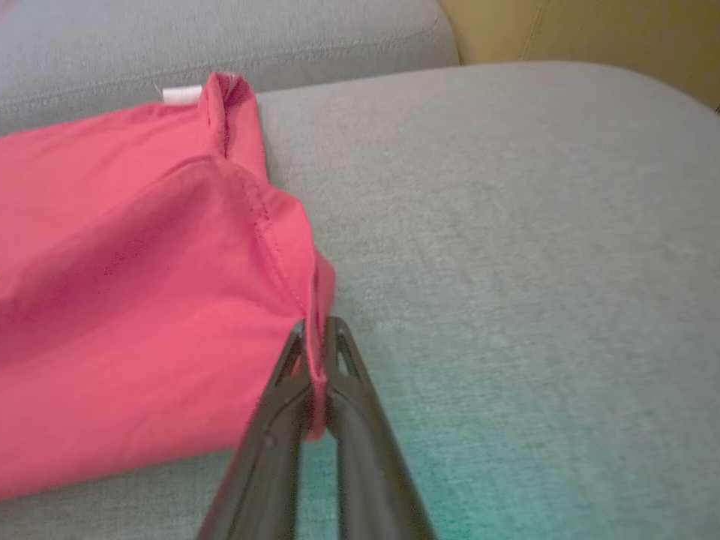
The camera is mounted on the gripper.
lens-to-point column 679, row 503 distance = 11.0 cm
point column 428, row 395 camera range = 12.3 cm
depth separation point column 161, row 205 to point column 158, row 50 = 22.7 cm
